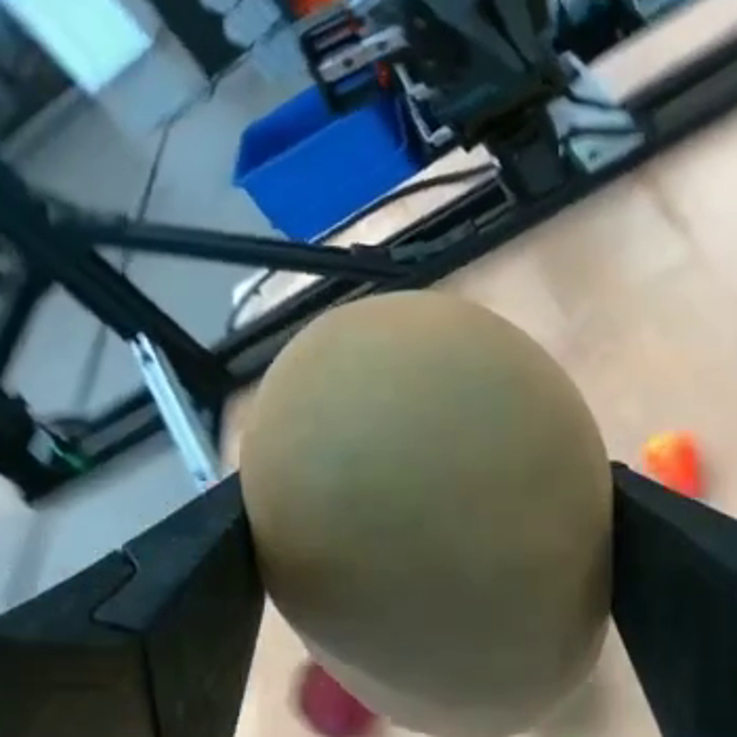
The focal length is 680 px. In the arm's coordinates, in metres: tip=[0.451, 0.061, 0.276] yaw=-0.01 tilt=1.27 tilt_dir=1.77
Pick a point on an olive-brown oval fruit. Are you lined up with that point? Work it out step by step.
Olive-brown oval fruit: pixel (425, 534)
Going straight down, the gripper lands at: (426, 488)
Error right in the image ≈ 0.007 m
Error up in the image ≈ -0.021 m
Image right, in the arm's axes = (cos(yaw), sin(yaw)) = (cos(-0.01), sin(-0.01)) = (1.000, -0.010)
Image up, in the arm's axes = (-sin(yaw), cos(yaw)) = (0.010, 1.000)
Move = error right · image right + error up · image up = 0.007 · (1.000, -0.010) + (-0.021) · (0.010, 1.000) = (0.007, -0.021) m
New position = tip + move = (0.451, 0.061) + (0.007, -0.021) = (0.458, 0.040) m
Distance to move = √(0.007² + (-0.021)²) = 0.022 m
Lined up (within 0.02 m)? 0.022 ≥ 0.02, so no
